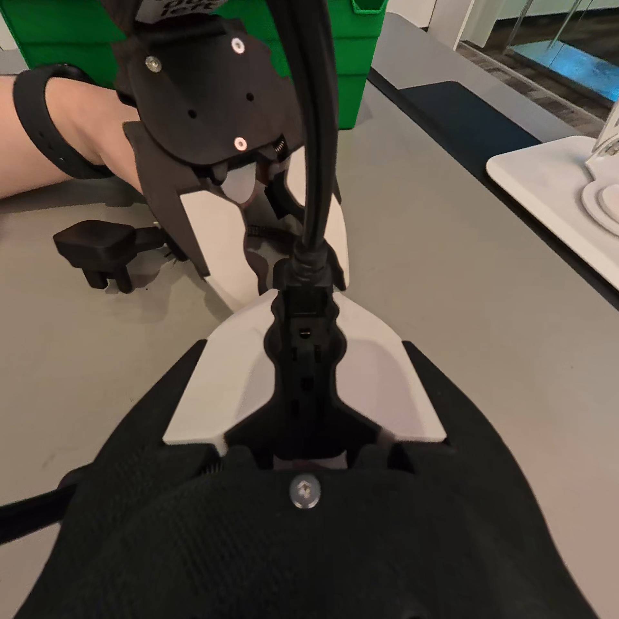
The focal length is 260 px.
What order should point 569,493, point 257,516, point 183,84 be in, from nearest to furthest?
point 257,516
point 183,84
point 569,493

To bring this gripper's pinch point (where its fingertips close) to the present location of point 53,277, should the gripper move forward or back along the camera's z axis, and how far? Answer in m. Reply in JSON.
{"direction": "forward", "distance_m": 0.044}

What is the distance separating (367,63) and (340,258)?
0.684ft

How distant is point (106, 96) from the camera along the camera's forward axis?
0.151 meters

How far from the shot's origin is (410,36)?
0.436m

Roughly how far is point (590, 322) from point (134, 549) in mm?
272

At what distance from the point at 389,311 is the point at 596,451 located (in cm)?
13.6

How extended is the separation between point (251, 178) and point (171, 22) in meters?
0.069

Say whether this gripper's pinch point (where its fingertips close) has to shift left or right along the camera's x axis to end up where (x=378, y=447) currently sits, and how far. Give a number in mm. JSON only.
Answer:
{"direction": "right", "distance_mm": 17}

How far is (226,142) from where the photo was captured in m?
0.126

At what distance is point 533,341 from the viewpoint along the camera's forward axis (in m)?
0.177

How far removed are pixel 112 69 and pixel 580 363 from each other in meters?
0.414

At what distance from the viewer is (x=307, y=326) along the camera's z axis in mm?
138

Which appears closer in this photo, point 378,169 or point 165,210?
point 165,210

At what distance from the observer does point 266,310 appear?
0.367ft

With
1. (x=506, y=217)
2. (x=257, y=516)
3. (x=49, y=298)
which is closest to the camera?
(x=257, y=516)

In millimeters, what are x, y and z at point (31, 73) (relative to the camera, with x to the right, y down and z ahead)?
(-167, -141, 156)

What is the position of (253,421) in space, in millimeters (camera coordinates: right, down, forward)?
(-15, 29, 68)

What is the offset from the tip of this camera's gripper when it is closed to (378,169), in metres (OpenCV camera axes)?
(0.071, -0.135, 0.117)

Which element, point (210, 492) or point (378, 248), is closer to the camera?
point (210, 492)

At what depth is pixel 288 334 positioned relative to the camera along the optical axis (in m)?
0.139

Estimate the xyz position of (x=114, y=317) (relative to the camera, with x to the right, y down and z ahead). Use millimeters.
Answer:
(-132, 5, 176)

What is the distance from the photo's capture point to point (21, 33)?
0.186m

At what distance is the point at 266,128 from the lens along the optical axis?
134mm

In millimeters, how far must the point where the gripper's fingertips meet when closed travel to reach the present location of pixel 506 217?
215

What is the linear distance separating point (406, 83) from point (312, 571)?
1.601 ft

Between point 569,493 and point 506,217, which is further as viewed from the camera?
point 506,217
